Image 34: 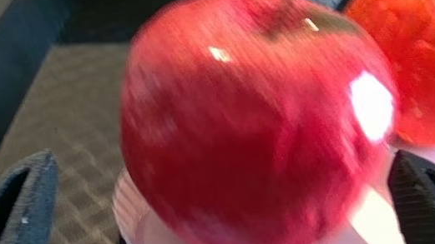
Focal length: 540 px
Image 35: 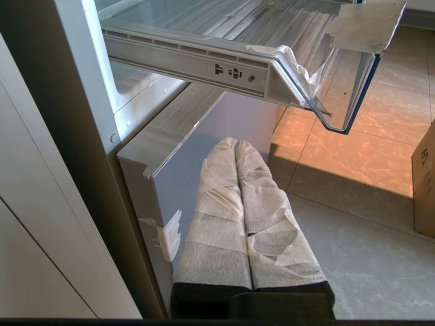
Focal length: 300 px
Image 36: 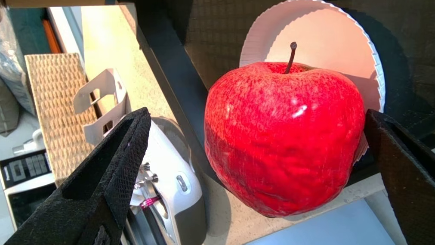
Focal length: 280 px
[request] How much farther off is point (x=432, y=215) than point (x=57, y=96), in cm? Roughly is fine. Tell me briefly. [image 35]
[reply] 81 centimetres.
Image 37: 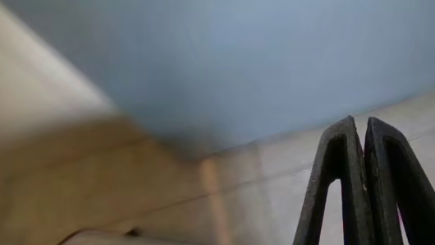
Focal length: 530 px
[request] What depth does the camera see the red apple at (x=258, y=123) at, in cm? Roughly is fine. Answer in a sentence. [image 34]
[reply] I'd estimate 13 centimetres.
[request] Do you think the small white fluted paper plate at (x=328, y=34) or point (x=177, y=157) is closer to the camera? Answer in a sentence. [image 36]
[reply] Pretty sure it's the small white fluted paper plate at (x=328, y=34).
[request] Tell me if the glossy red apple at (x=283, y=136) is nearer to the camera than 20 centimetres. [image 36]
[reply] Yes.
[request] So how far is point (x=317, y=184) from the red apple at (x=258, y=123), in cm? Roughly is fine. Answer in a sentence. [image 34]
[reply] It's about 2 centimetres.
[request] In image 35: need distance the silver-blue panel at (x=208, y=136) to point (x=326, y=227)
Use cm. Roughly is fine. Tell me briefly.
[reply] About 94 centimetres, straight-line.
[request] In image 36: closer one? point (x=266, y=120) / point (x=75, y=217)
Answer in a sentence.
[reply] Point (x=75, y=217) is in front.
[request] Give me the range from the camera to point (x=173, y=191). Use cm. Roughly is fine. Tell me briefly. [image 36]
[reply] 30 centimetres or so.
